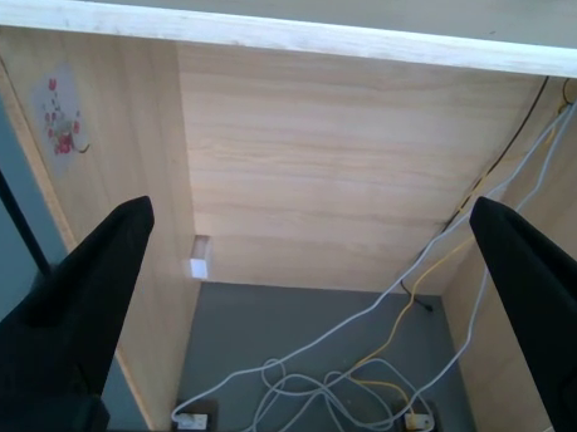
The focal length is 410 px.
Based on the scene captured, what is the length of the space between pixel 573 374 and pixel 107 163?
470mm

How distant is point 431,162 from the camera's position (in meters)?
0.919

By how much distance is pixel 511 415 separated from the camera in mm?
907

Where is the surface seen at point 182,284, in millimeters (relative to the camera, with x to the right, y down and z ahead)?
(-237, 157, 957)

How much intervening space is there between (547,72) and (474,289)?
92.1 centimetres

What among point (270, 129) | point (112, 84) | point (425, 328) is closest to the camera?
point (112, 84)

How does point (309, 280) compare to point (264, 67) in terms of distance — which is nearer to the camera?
point (264, 67)

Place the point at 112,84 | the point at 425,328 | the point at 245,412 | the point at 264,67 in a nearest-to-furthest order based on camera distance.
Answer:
the point at 112,84
the point at 264,67
the point at 245,412
the point at 425,328

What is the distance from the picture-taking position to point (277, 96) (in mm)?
809

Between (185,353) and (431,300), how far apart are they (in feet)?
2.308

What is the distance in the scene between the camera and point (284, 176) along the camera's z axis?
0.942 metres

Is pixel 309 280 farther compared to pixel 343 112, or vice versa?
pixel 309 280

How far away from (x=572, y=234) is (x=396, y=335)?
0.528 meters

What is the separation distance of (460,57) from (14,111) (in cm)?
30.0

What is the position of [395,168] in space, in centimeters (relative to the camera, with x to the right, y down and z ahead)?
(23.4, -10.0, 93.0)

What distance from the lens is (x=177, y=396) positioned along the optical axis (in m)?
1.006

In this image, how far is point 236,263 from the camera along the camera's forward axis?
3.773 ft

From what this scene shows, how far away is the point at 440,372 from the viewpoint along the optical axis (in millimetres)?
1101

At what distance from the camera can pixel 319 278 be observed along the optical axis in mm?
1199

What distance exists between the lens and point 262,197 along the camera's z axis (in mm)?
987

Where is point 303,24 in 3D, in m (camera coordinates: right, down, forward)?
(0.009, -0.104, 0.235)

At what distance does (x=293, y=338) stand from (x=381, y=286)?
0.302 m

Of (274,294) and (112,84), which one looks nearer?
(112,84)
